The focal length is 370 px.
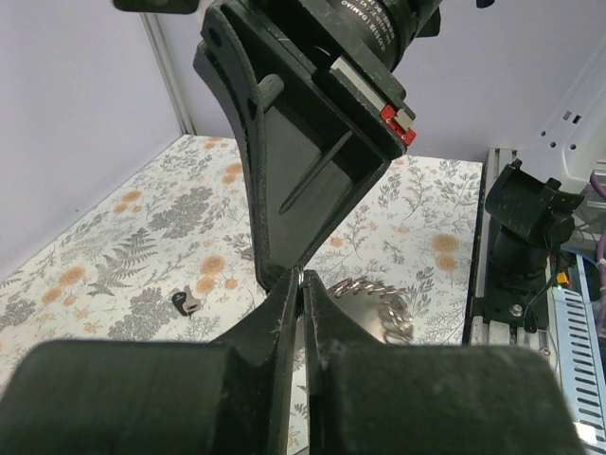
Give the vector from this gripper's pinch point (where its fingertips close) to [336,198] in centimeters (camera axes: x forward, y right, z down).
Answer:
(2.3, 1.8, -3.4)

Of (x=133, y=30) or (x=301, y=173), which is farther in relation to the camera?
(x=133, y=30)

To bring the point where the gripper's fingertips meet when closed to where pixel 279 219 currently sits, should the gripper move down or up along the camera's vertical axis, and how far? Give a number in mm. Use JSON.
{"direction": "up", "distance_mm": 24}

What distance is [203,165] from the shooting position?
0.813 meters

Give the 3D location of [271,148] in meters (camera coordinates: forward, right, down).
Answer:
(0.161, -0.015, -0.037)

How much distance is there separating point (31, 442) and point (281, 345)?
5.1 centimetres

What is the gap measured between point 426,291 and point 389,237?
114 millimetres

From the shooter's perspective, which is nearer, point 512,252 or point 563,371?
point 563,371

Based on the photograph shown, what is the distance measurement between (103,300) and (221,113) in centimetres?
55.4

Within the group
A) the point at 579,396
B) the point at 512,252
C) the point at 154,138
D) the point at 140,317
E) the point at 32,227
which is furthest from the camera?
the point at 154,138

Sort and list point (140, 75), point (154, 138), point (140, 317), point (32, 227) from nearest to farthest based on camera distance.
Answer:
point (140, 317) < point (32, 227) < point (140, 75) < point (154, 138)

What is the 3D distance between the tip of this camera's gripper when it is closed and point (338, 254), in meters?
0.415

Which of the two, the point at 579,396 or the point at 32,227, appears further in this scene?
the point at 32,227

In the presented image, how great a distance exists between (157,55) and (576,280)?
3.022ft

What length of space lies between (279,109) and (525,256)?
411 millimetres

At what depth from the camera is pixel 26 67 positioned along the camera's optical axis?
608 millimetres

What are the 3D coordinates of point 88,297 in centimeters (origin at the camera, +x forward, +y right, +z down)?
(55.7, -33.1, 9.9)

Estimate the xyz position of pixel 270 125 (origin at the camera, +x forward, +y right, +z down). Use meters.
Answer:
(0.161, -0.015, -0.047)

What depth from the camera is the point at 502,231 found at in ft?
1.513

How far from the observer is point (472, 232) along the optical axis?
1.836 feet

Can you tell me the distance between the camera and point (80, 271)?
602 mm

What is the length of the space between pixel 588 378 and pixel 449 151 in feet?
1.641

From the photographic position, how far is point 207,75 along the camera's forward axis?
17.5cm

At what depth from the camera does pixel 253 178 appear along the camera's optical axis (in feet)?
0.533

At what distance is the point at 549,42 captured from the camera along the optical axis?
1.927 ft

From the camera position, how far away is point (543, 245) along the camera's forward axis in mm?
420

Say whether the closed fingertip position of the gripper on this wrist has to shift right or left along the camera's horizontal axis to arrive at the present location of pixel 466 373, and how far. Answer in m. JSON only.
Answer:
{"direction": "right", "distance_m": 0.018}
